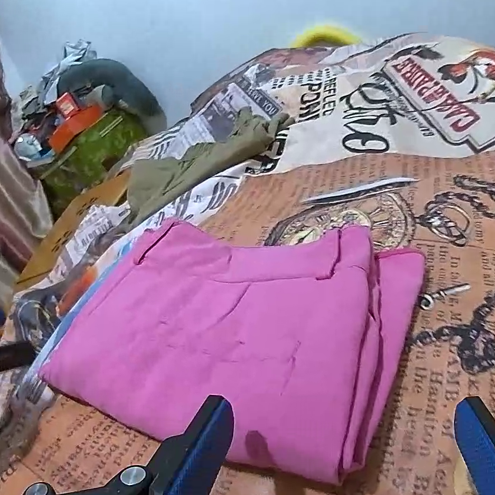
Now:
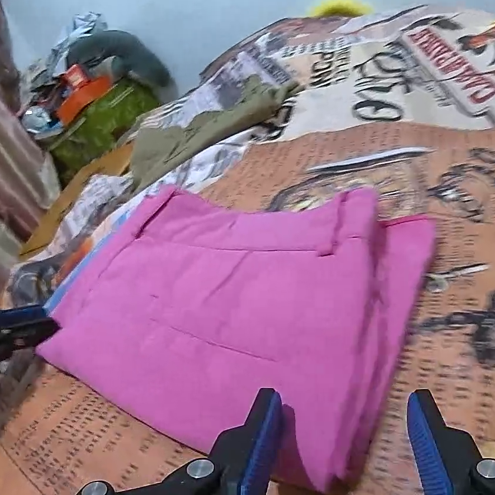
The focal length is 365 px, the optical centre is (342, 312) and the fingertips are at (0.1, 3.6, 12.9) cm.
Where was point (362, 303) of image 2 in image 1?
[360, 322]
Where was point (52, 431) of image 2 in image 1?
[77, 447]
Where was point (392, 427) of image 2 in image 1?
[394, 426]
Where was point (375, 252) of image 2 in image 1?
[370, 279]
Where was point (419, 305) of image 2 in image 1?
[411, 323]
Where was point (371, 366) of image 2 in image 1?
[371, 376]
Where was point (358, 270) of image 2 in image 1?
[356, 295]
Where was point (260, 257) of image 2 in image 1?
[262, 286]
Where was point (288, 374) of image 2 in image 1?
[292, 385]
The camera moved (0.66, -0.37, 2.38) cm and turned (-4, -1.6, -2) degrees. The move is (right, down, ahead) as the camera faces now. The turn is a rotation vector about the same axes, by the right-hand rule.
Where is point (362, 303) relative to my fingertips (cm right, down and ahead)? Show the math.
Match in image 1: (360, 322)
Lens distortion: small
Without the rotation = (360, 322) rotated by (4, 1.6, 2) degrees = (370, 297)
Shift in x = 370 - 362 = 8 px, too small to triangulate
Depth by eye ≈ 16.0 cm
Right of the camera = (x - centre x) · depth / focal length = (362 - 342) · 16.0 / 365 = 0.9 cm
Down from the camera = (y - centre y) · depth / focal length = (303 - 312) · 16.0 / 365 = -0.4 cm
Offset = (right, down, depth) - fingertips = (0.9, -0.4, 16.0) - (0.1, 3.6, 12.9) = (0.8, -4.0, 3.1) cm
Between the fingers? no
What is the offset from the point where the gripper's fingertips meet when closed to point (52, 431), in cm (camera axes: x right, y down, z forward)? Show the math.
Match in image 1: (77, 447)
Lens distortion: too large to triangulate
Depth by eye ≈ 14.2 cm
Right of the camera ≈ -15.6 cm
Down from the camera ≈ 6.4 cm
Offset = (right, down, depth) - fingertips = (-15.6, 6.4, 14.2) - (0.1, 3.6, 12.9) = (-15.7, 2.8, 1.3) cm
Between the fingers? no
